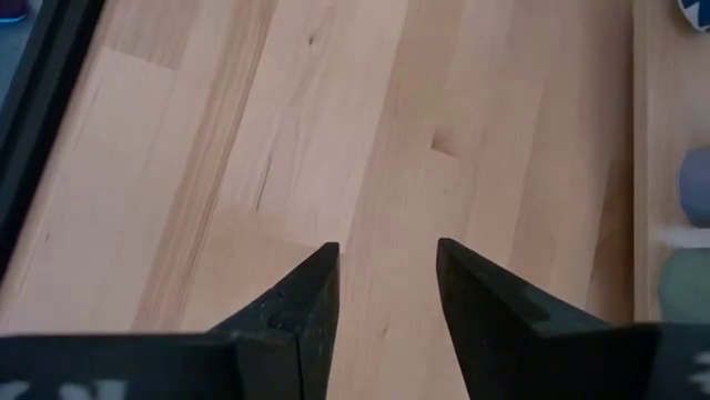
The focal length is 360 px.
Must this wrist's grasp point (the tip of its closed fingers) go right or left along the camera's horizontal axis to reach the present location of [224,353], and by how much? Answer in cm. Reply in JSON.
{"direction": "left", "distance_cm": 2.4}

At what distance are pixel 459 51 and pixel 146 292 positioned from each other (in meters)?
0.292

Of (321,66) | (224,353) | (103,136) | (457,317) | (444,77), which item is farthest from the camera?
(444,77)

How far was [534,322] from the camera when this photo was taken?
0.196ft

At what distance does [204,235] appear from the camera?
234mm

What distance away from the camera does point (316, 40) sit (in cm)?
26.2

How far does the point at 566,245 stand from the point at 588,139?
102 millimetres

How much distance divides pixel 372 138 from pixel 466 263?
196 mm

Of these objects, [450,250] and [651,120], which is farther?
[651,120]

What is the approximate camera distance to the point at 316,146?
259mm

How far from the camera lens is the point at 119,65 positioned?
0.733 ft

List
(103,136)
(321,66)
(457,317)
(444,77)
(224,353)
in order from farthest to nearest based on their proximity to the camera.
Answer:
1. (444,77)
2. (321,66)
3. (103,136)
4. (457,317)
5. (224,353)

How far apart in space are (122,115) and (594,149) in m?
0.388

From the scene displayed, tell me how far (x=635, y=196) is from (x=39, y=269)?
0.435 metres

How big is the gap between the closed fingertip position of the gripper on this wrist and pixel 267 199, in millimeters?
156

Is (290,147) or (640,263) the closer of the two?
(290,147)

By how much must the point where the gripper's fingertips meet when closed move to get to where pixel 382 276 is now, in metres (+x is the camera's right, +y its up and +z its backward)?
(0.010, -0.038, -0.160)

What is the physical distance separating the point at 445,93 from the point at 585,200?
16.9cm

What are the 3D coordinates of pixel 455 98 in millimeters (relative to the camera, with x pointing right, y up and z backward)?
(83, 84, -295)

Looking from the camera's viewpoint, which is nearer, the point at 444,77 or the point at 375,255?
the point at 375,255

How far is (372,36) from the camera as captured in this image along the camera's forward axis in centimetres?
27.5

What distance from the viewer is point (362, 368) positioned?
0.859ft

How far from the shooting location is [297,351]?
6.0cm

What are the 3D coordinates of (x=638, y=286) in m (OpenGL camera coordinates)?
(0.236, -0.071, -0.296)

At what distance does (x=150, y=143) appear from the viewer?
0.227m

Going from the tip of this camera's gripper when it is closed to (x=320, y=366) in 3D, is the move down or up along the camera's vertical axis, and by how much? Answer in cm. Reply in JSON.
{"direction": "down", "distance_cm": 1.7}

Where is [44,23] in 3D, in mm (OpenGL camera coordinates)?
(-183, 105, -212)
